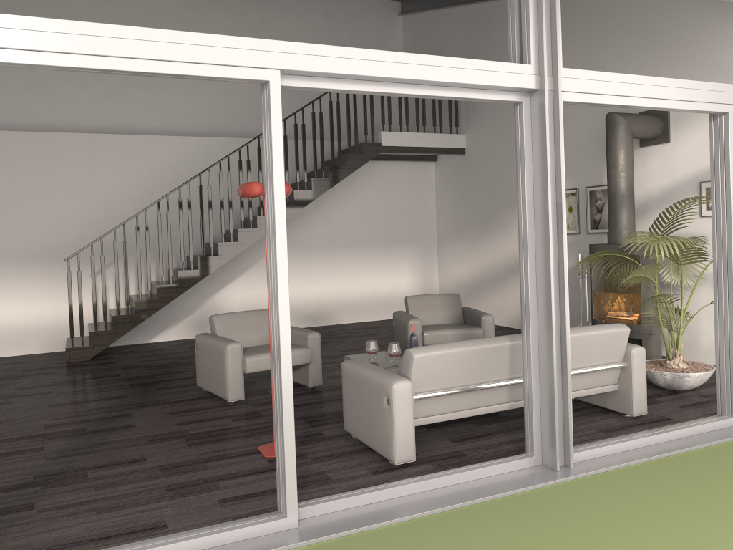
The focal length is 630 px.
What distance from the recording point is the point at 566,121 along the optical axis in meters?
8.10

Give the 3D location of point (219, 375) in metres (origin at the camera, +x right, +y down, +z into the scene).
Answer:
(-1.30, 1.11, 5.60)

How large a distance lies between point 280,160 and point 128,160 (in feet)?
22.3

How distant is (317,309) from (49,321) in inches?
152

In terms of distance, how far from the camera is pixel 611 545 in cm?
282

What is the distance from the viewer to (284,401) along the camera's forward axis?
3034mm

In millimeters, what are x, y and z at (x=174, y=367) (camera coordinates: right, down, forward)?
(-2200, 1342, 7259)

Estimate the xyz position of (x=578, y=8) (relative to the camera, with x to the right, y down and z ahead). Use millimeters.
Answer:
(2610, -2979, 7828)

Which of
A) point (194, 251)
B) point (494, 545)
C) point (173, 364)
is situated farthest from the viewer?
point (194, 251)

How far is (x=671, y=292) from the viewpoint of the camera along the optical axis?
5.66 meters

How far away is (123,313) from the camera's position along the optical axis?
27.3ft

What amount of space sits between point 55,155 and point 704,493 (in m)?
8.46

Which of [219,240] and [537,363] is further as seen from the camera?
[219,240]

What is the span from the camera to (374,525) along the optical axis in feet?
10.1

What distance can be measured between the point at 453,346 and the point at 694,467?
5.06 feet

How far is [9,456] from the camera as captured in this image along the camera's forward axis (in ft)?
14.3

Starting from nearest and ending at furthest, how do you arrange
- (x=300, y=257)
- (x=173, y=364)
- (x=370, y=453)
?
(x=370, y=453) < (x=173, y=364) < (x=300, y=257)

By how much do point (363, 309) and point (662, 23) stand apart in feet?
19.8

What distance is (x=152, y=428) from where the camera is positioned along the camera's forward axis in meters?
4.88

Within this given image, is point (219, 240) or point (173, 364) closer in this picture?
point (173, 364)

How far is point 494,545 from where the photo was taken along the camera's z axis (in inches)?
113

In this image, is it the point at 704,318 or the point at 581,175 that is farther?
the point at 581,175

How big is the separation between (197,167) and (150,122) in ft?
4.61
